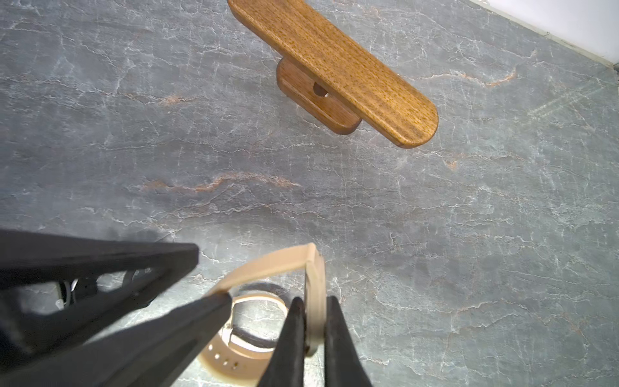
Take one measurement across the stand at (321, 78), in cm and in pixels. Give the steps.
Real size: about 9.3 cm
Edge pixels: (300, 106), (352, 39)
Size in pixels = sqrt((352 - 300)^2 + (106 - 39)^2) = 85 px
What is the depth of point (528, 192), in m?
0.321
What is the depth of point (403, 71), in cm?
33.3
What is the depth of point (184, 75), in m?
0.277
